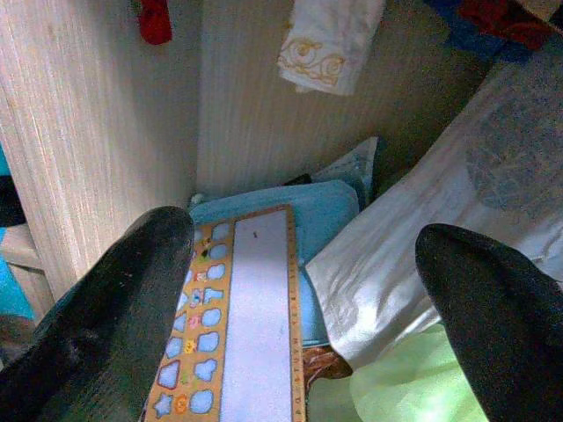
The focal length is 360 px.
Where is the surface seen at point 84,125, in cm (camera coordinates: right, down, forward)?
(-15.5, -6.6, 27.9)

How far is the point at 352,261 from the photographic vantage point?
1.507 feet

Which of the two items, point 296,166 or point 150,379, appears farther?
point 296,166

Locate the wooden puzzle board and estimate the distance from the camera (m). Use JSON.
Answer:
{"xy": [242, 325], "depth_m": 0.470}

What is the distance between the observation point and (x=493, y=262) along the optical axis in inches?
2.91

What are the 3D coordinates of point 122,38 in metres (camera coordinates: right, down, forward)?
(-0.136, -0.146, 0.302)

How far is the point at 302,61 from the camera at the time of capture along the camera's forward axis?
1.076 ft

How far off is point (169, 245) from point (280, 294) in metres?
0.411

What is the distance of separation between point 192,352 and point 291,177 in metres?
0.315

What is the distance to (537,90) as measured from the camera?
0.336 m

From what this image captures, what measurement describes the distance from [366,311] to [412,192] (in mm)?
151

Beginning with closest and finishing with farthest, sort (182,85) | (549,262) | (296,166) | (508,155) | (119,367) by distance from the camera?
(119,367)
(549,262)
(508,155)
(182,85)
(296,166)

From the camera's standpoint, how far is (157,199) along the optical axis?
0.469 metres

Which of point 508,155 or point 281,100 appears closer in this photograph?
point 508,155

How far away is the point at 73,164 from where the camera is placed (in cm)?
27.6

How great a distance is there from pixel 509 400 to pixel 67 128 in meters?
0.293

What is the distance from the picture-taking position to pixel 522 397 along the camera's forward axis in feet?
0.204

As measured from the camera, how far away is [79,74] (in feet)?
0.851
